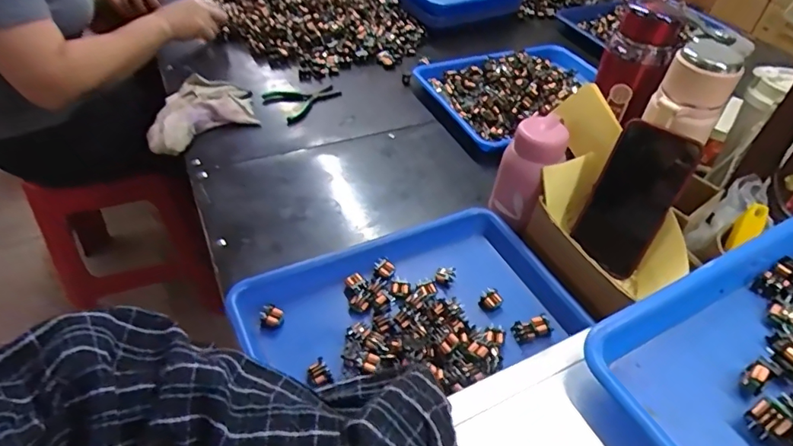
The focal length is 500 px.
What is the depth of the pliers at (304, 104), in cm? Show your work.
Opposite edges: (262, 102), (341, 95)
Actual size across the view ≈ 13.1 cm
Size in pixels = √((341 - 262)² + (102 - 95)²) = 79 px
Distance = focal length · actual size / size in pixels = 500 · 13.1 / 79 = 82.9 cm
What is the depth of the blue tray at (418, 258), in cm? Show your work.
Opposite edges: (253, 358), (544, 267)
Actual size across the view ≈ 32.0 cm
Size in pixels = √((544 - 253)² + (358 - 267)²) = 305 px
Distance = focal length · actual size / size in pixels = 500 · 32.0 / 305 = 52.5 cm
